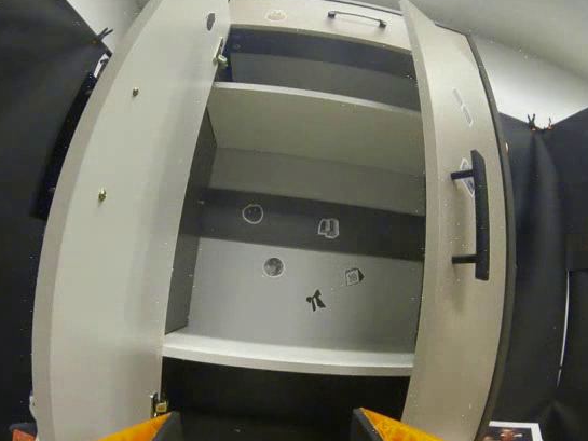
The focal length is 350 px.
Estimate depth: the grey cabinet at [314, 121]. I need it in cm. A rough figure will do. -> About 58 cm
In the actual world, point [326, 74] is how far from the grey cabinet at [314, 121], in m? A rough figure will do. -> About 0.16 m
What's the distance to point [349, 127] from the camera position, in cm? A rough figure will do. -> About 58 cm
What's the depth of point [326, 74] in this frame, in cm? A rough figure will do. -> About 64 cm
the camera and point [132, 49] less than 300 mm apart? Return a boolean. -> True
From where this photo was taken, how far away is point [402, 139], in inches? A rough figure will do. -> About 23 in
